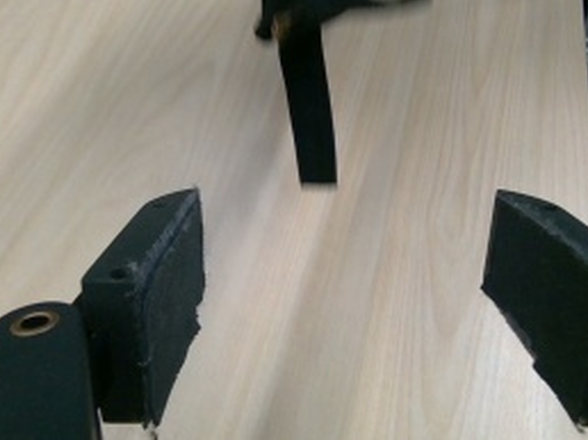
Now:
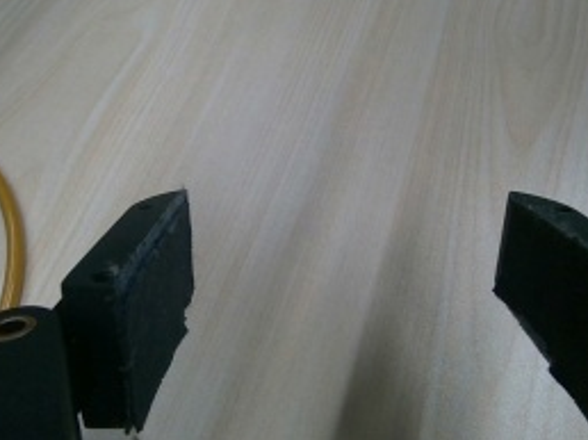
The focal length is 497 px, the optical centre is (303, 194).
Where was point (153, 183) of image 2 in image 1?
hidden
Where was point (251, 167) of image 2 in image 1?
[230, 358]
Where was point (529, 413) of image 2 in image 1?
out of view
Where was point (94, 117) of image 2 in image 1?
hidden
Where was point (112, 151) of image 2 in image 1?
hidden
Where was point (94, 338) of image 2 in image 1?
on the gripper
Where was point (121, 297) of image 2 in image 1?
on the gripper
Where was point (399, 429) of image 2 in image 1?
out of view
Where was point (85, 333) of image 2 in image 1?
on the gripper
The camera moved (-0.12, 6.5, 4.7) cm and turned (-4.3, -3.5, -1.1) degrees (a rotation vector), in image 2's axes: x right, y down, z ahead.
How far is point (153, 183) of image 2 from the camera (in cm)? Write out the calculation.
Same point in image 1: hidden, so can't triangulate
Depth ≈ 17.7 cm
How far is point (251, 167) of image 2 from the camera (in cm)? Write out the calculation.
Same point in image 1: (230, 358)
Lens distortion: small
Corrected for the turn = (230, 358) rotated by (4.3, 3.5, 1.1) degrees = (259, 315)
Parallax in y = 315 − 167 = 148 px
Pixels from centre = 315 − 194 = 121 px
Depth = (focal length × move down − pixels from centre × move ahead) ÷ parallax = (497 × 6.5 − 121 × 4.7) ÷ 148 = (3230.5 − 568.7) ÷ 148 = 2661.8 ÷ 148 = 18.0 cm
